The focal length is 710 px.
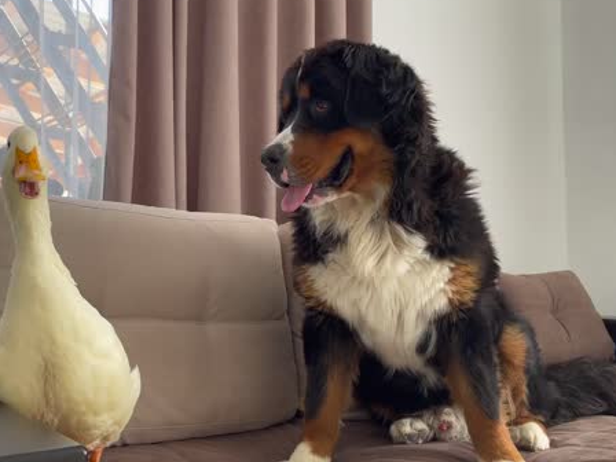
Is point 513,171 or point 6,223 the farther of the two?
point 513,171

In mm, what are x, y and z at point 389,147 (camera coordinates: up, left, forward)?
(147, -144, 1259)

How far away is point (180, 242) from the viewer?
139cm

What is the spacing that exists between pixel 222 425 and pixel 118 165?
65 cm

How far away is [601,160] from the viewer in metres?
3.26

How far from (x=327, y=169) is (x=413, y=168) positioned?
15 cm

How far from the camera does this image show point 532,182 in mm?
3283

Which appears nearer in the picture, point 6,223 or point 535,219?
point 6,223

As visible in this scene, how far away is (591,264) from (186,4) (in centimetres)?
230

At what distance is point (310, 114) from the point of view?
49.2 inches

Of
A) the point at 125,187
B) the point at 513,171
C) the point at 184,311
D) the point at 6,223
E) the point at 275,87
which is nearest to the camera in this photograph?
the point at 6,223

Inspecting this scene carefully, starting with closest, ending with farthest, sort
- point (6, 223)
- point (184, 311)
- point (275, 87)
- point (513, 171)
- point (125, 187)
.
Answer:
point (6, 223)
point (184, 311)
point (125, 187)
point (275, 87)
point (513, 171)

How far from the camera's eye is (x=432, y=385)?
137 centimetres

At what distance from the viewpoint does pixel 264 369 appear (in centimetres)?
147

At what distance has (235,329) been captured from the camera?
4.76 feet

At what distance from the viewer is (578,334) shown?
7.29ft

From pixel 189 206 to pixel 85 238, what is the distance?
63 cm

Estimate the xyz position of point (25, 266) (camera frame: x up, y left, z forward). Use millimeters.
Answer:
(-42, 336, 820)

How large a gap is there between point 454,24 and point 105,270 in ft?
7.00

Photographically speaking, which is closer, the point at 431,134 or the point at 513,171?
the point at 431,134

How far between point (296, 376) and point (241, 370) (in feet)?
0.51

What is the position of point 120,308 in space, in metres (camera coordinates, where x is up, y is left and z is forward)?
(-0.15, 0.35, 1.30)

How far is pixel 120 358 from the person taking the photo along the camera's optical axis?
2.78 feet
